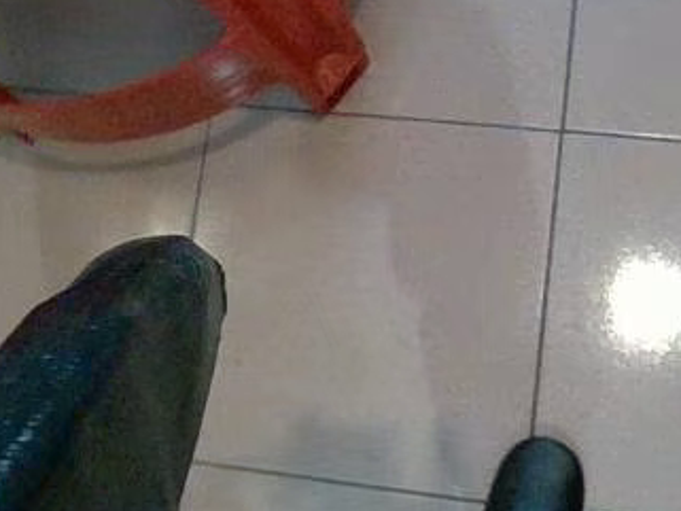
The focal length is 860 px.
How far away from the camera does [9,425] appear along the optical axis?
0.212ft

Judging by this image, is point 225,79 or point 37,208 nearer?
point 225,79

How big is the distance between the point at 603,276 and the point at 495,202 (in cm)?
10.2

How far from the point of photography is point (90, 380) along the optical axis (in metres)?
0.070

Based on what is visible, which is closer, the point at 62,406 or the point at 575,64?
the point at 62,406

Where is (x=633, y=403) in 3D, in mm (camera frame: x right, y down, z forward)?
(221, 112, 630)

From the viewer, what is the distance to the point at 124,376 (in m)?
0.074

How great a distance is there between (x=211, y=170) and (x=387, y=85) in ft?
0.532

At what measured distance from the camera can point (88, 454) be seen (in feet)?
0.225

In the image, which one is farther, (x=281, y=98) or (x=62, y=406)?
(x=281, y=98)

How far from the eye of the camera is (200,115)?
26.42 inches

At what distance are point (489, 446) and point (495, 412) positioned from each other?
0.026 m

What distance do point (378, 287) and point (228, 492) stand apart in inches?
8.30

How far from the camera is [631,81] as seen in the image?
0.655 meters

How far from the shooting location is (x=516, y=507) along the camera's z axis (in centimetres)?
64.7

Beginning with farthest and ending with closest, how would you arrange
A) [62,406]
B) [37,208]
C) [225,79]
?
1. [37,208]
2. [225,79]
3. [62,406]

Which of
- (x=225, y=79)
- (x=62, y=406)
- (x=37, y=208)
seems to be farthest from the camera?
(x=37, y=208)

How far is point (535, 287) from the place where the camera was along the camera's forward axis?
2.151 feet

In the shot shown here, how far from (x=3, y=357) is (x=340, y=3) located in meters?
0.633

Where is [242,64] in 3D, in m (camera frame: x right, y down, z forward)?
(-0.067, -0.135, 0.618)

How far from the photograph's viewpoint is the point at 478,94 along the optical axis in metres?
0.681

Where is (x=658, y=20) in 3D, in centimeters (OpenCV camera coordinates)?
(25.2, -18.7, 65.4)

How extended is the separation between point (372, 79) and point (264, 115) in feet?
0.312
